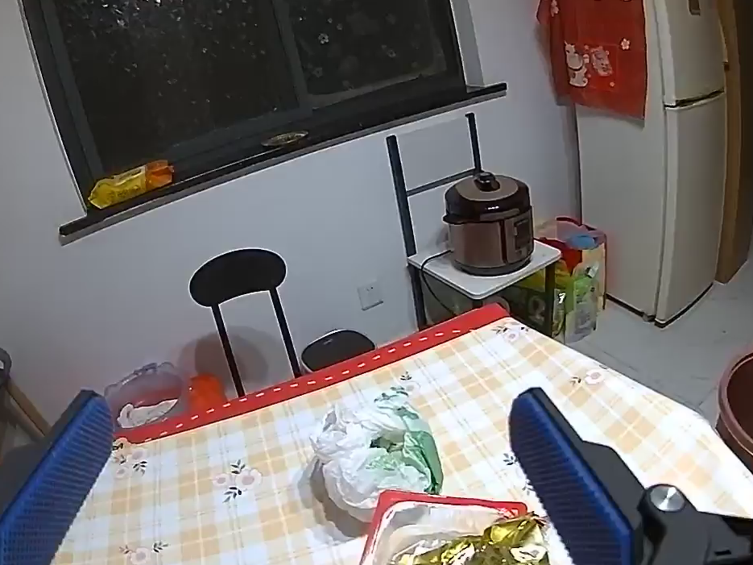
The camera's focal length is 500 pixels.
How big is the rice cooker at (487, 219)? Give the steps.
Actual size ~ 31.5 cm
Edges: (483, 172), (493, 274)
Size in the image = sqrt((493 - 483)**2 + (274 - 172)**2) = 102 px
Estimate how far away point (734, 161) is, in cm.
142.0
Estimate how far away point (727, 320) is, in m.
1.465
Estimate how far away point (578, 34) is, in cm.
148.0
